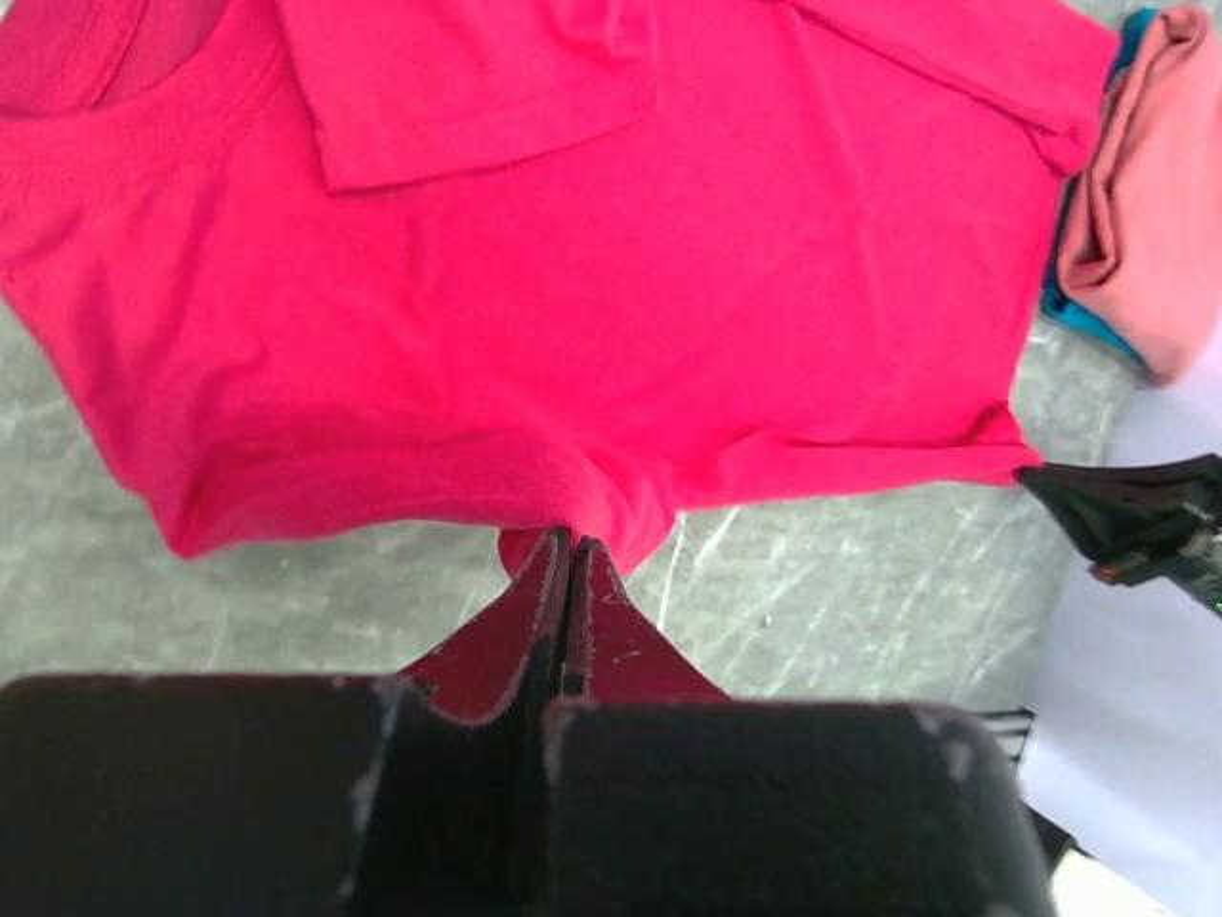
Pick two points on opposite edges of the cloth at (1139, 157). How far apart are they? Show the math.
Real size ≈ 22.5 cm
Edge pixels: (1139, 50), (1139, 350)
Size in pixels = 350 - 50 = 300 px
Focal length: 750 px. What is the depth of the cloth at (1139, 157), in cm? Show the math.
Depth = focal length * real size / size in pixels = 750 * 22.5 / 300 = 56.2 cm
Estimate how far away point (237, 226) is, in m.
0.25
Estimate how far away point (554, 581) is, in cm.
11.5
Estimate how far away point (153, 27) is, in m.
0.23
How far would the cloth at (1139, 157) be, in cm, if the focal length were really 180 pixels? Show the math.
Depth = focal length * real size / size in pixels = 180 * 22.5 / 300 = 13.5 cm
